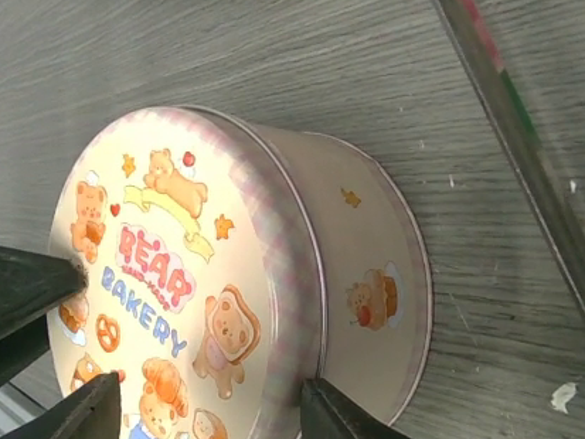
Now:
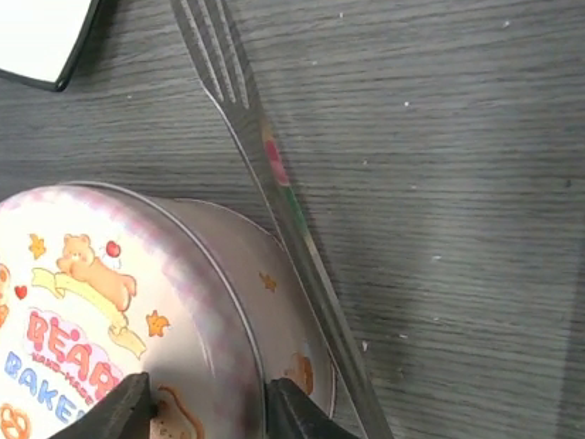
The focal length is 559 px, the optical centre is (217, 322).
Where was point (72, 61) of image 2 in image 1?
out of view
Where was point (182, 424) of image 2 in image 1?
moved
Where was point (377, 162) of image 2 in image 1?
out of view
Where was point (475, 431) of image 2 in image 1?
out of view
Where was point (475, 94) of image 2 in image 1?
out of view
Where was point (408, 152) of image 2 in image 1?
out of view
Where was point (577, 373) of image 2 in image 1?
out of view
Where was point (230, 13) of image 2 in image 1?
out of view
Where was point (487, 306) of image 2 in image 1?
out of view
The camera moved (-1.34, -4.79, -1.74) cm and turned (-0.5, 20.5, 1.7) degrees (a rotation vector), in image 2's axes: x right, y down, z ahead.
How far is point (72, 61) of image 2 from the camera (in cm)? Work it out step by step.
Match in image 1: out of view, so can't triangulate
Depth by eye ~ 21.1 cm
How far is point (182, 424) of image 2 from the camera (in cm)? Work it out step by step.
Match in image 1: it moved, so can't triangulate
Depth by eye ~ 14.5 cm
